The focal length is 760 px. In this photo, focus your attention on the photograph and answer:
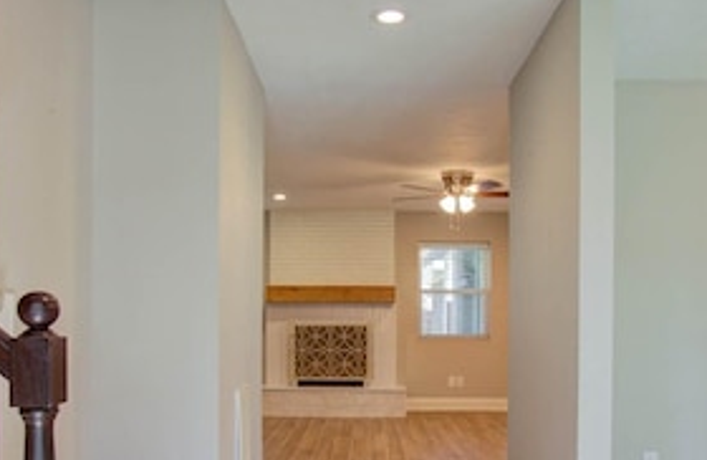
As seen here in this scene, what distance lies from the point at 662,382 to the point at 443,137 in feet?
7.70

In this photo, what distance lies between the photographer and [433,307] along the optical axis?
9374 millimetres

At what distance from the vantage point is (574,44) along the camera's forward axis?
299 centimetres

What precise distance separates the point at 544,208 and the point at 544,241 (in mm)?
148

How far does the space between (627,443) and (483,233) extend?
18.0ft

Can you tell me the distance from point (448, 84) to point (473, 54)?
0.50 meters

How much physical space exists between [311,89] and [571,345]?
2.28m

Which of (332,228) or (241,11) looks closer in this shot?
(241,11)

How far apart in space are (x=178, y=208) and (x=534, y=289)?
5.58 feet

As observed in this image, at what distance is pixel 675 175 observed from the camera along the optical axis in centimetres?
426

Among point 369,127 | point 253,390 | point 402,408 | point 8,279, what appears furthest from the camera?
point 402,408

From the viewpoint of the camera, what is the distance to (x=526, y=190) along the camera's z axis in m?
3.85

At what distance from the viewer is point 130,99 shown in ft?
10.0

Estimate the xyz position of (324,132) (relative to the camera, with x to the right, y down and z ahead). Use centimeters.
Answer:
(-21, -66, 548)

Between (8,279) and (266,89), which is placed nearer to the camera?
(8,279)

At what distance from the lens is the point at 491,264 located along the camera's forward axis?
9358mm

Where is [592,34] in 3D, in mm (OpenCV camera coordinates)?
(880, -706, 2913)

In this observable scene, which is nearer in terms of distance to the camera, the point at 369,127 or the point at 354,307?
the point at 369,127

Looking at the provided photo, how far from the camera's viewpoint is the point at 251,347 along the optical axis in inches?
155

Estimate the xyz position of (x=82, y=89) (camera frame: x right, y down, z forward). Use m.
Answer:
(-1.03, -0.52, 2.95)

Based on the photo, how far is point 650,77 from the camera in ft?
13.9

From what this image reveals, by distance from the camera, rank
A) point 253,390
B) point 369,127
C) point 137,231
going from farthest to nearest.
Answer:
1. point 369,127
2. point 253,390
3. point 137,231

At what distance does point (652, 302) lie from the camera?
4197 millimetres
